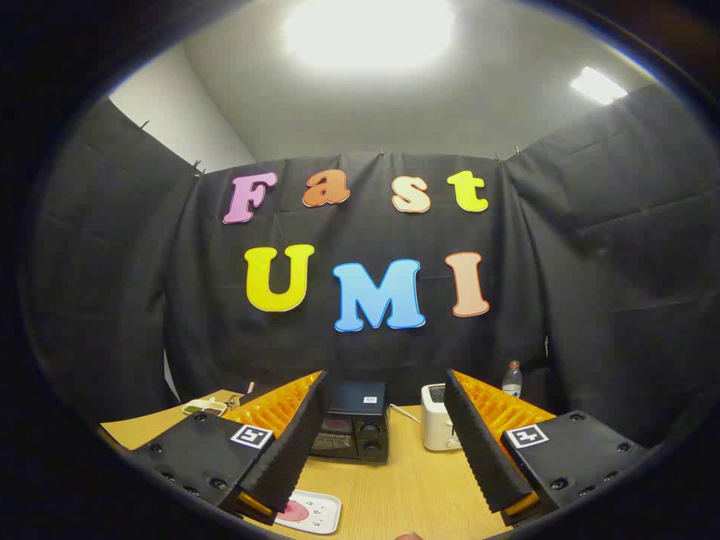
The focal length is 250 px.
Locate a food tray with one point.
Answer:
[310, 512]

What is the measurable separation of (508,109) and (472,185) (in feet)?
6.111

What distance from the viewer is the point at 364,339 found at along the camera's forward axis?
3.057 feet

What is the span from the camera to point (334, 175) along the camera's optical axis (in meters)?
1.248

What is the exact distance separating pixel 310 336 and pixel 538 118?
10.577 feet

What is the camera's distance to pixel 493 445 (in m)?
0.055

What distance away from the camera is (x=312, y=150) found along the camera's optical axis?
2847mm

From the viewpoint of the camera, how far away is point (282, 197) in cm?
120.7

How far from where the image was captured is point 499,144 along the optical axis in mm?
2210

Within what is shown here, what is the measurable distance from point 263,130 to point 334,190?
94.28 inches

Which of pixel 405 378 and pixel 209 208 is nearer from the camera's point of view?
pixel 405 378

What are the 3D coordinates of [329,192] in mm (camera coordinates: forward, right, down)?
(1199, -163, -453)

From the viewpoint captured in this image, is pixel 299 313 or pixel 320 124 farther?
pixel 320 124

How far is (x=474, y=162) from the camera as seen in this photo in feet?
4.045

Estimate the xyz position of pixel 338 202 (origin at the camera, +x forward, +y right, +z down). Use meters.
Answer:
(1.165, -0.111, -0.376)

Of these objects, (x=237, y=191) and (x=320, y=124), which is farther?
(x=320, y=124)

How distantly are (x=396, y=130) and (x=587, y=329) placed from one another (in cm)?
281.9

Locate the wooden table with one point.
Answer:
(401,488)

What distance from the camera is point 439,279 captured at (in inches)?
39.33

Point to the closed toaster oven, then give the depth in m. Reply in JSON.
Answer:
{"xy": [354, 428], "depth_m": 0.403}
